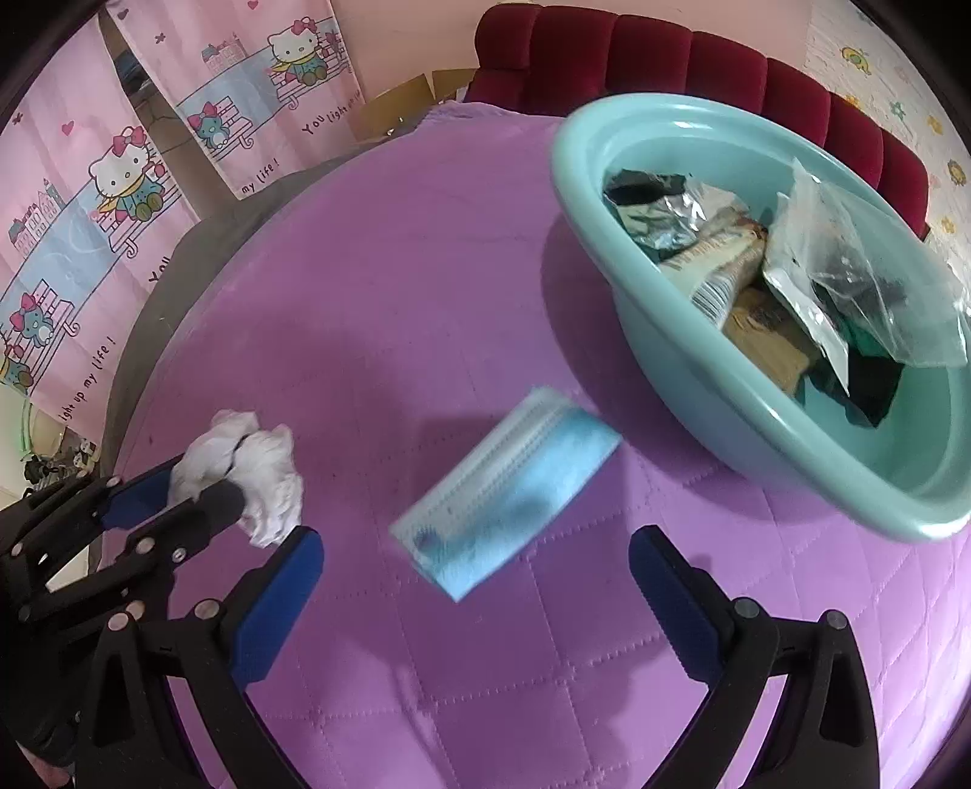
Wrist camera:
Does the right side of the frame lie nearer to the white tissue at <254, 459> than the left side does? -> no
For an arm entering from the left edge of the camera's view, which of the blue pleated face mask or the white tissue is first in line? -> the white tissue
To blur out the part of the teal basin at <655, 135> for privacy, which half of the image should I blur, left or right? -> right
